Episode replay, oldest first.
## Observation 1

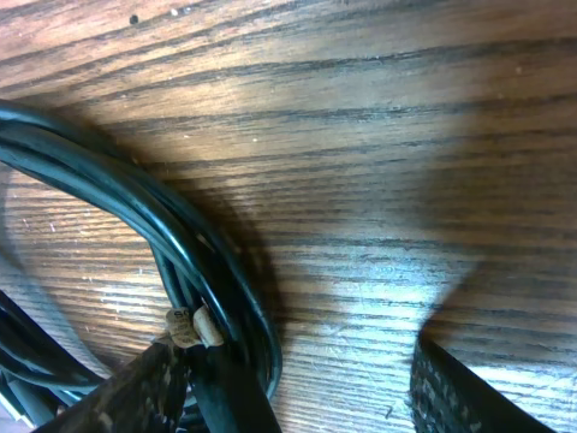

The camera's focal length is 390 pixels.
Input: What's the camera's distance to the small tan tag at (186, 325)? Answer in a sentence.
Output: From where the picture was taken, the small tan tag at (186, 325) is about 4.0 inches away.
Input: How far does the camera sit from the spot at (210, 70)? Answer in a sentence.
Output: The range from the camera to the spot at (210, 70) is 3.4 inches.
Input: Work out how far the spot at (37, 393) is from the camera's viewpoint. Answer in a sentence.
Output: Along the camera's viewing axis, the spot at (37, 393) is 6.1 inches out.
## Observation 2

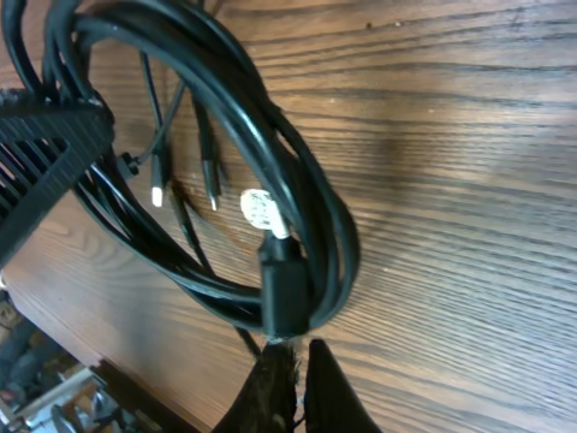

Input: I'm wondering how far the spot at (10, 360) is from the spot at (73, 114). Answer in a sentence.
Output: The distance separating the spot at (73, 114) and the spot at (10, 360) is roughly 143.9 inches.
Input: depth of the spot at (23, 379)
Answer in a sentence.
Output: The spot at (23, 379) appears at a camera distance of 114.4 inches.
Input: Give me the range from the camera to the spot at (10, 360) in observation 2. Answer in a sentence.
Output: Measured from the camera, the spot at (10, 360) in observation 2 is 117.6 inches away.
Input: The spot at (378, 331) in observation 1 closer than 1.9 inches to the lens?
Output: No.
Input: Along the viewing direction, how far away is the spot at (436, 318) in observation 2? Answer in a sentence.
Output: The range from the camera to the spot at (436, 318) in observation 2 is 6.5 inches.
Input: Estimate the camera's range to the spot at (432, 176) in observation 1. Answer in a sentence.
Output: Measured from the camera, the spot at (432, 176) in observation 1 is 3.0 inches away.
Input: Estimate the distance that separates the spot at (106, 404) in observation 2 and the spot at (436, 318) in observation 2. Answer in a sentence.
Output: The segment joining the spot at (106, 404) in observation 2 and the spot at (436, 318) in observation 2 has a length of 17.9 inches.
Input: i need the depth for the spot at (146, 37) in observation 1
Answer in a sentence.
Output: From where the picture was taken, the spot at (146, 37) in observation 1 is about 3.5 inches away.
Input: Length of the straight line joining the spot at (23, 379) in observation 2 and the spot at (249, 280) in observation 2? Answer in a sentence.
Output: The estimated distance from the spot at (249, 280) in observation 2 to the spot at (23, 379) in observation 2 is 136.4 inches.
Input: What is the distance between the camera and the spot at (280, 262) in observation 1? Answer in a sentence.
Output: Measured from the camera, the spot at (280, 262) in observation 1 is 4.0 inches away.
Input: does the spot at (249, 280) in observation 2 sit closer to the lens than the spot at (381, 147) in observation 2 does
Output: No.
